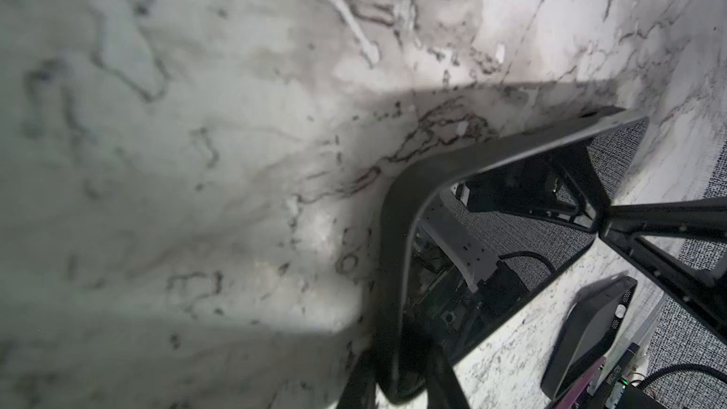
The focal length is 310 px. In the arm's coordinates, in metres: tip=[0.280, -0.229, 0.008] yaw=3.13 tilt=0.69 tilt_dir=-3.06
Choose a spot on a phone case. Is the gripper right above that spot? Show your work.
Phone case: pixel (394, 238)
Going straight down, the gripper lands at: (395, 368)
Offset right in the image: about 0.000 m
Offset up in the image: about 0.042 m
Image right, in the arm's axes = (cos(yaw), sin(yaw)) = (cos(3.13), sin(3.13)) = (-1.000, 0.012)
Image up, in the arm's axes = (-sin(yaw), cos(yaw)) = (-0.012, -1.000)
Move = offset right * image right + offset up * image up = 0.000 * (-1.000, 0.012) + 0.042 * (-0.012, -1.000) = (-0.001, -0.042) m
Target = tip + move = (0.280, -0.229) + (-0.001, -0.042) = (0.279, -0.271) m
Length of the move = sqrt((-0.001)^2 + (-0.042)^2) = 0.042 m
Lined up (within 0.02 m)? 0.042 >= 0.02, so no
